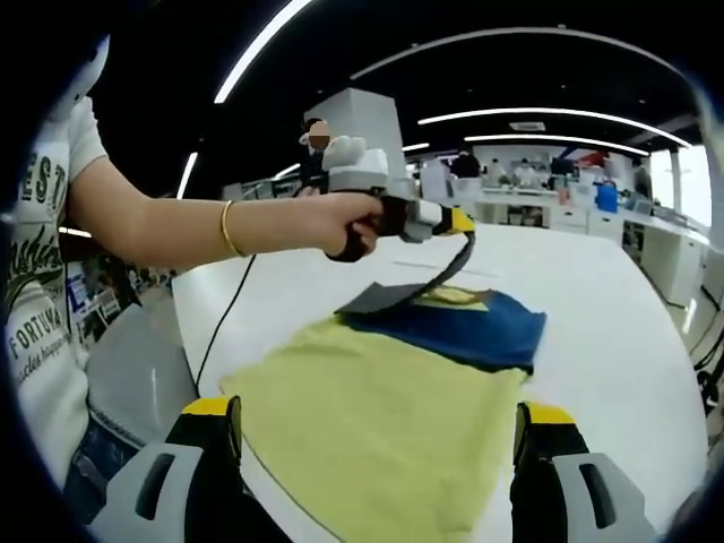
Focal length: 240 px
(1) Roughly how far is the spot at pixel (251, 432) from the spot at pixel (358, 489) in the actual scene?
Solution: about 146 mm
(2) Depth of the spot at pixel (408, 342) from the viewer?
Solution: about 329 mm
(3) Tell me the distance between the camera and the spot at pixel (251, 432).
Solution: about 221 mm
